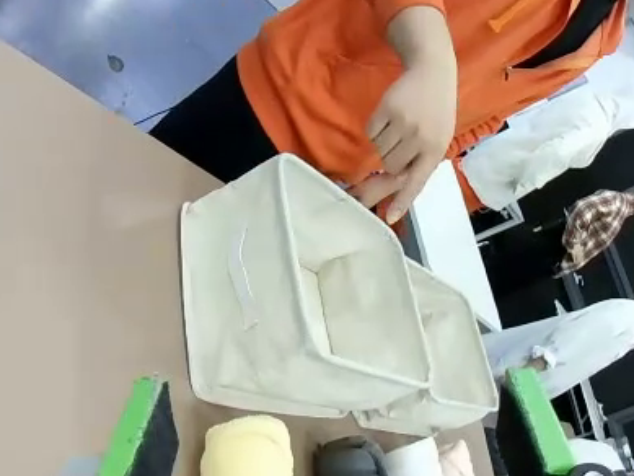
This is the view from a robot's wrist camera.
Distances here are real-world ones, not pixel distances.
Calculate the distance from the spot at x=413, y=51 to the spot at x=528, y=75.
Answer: Close to 13.6 inches.
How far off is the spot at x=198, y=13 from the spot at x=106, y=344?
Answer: Close to 102.1 inches.
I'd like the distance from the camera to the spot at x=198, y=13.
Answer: The camera is 107.7 inches from the spot at x=198, y=13.
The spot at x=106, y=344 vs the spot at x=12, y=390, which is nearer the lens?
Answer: Looks like the spot at x=12, y=390.
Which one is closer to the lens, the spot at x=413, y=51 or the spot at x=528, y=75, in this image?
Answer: The spot at x=413, y=51 is the nearer one.
